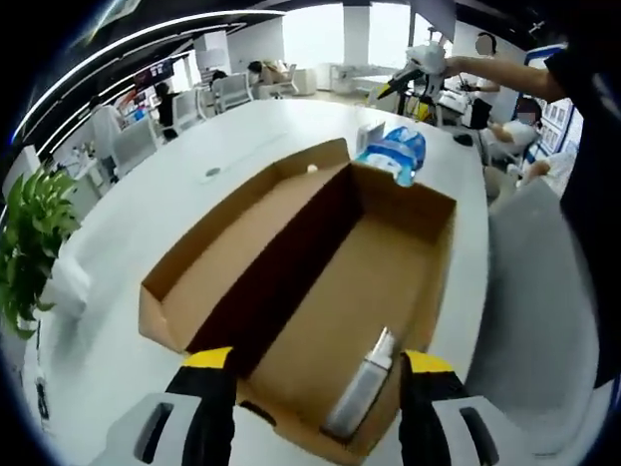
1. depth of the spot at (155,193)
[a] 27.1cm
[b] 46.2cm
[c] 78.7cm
b
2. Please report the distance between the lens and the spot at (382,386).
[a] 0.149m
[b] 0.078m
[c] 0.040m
a
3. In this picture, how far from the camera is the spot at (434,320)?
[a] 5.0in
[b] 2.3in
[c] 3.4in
a
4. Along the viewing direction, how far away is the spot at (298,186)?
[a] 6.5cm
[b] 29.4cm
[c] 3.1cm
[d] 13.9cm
b
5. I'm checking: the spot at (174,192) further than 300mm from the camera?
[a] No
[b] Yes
b
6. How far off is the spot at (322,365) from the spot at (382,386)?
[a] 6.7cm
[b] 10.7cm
a
